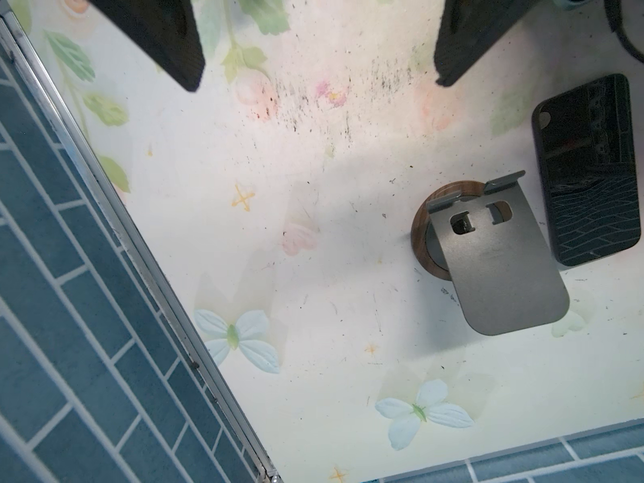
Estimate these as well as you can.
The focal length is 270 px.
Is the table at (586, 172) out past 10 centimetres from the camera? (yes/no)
Yes

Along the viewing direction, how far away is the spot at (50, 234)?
Around 27.1 centimetres

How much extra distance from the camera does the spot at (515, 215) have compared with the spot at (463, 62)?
Around 12.5 centimetres

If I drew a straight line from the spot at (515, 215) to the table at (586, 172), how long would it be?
Around 10.2 centimetres

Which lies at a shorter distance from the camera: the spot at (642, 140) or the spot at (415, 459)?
The spot at (642, 140)

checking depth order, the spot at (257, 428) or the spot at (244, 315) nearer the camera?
The spot at (244, 315)

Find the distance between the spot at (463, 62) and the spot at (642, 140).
Around 28.5 centimetres

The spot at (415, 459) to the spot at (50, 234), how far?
Around 48.9 centimetres

